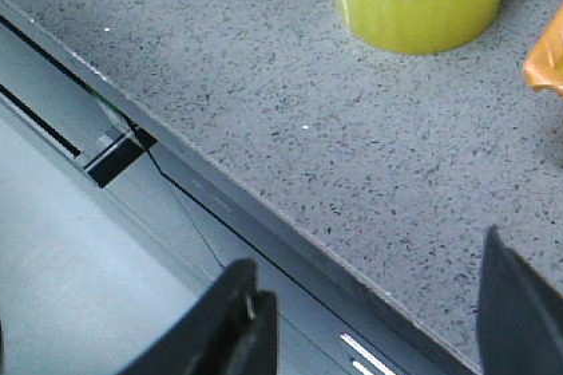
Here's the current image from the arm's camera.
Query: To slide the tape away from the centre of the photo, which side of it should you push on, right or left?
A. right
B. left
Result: B.
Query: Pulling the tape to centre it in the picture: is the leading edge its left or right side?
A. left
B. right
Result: A.
